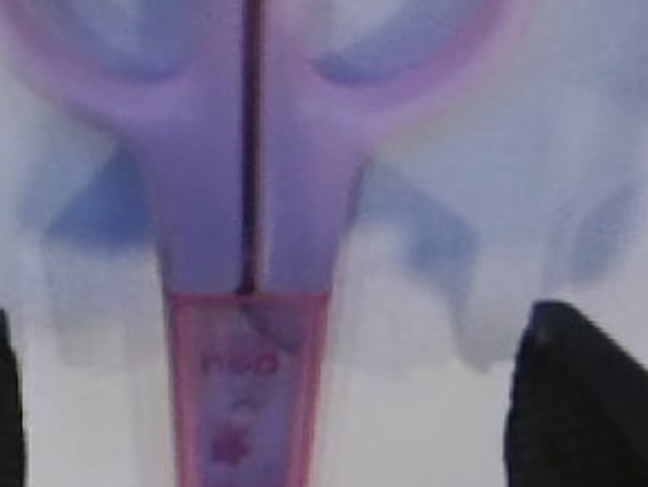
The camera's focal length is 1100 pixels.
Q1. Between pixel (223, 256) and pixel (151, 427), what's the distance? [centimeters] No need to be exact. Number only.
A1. 3

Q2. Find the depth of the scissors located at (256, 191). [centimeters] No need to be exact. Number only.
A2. 11

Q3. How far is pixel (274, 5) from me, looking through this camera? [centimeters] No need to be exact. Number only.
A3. 10

